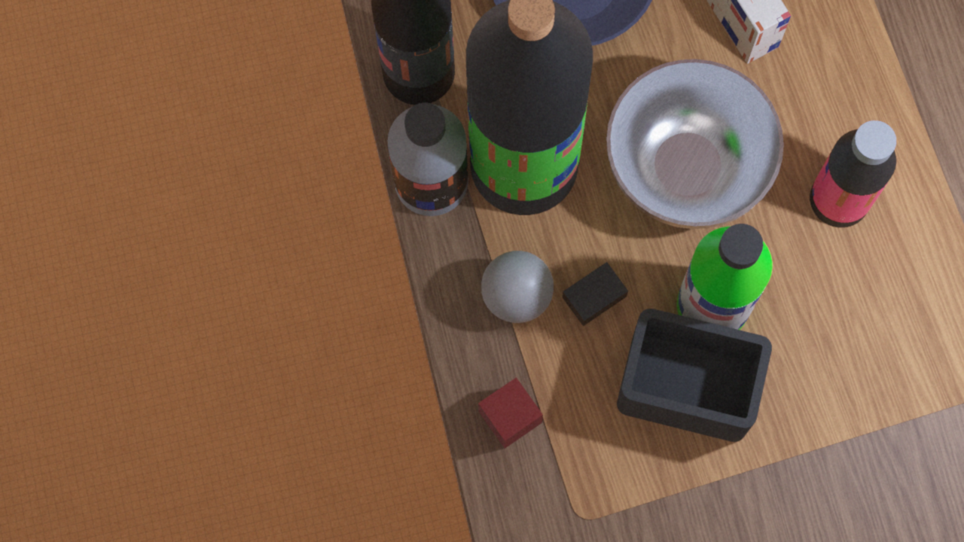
* **depth of the block at pixel column 595, row 293 (metres):** 1.42
* **depth at the ball at pixel column 517, row 286 (metres):** 1.38
* **the spot at column 470, row 61 depth (metres):** 1.24
* **camera range to the spot at column 596, row 497 (metres):** 1.39
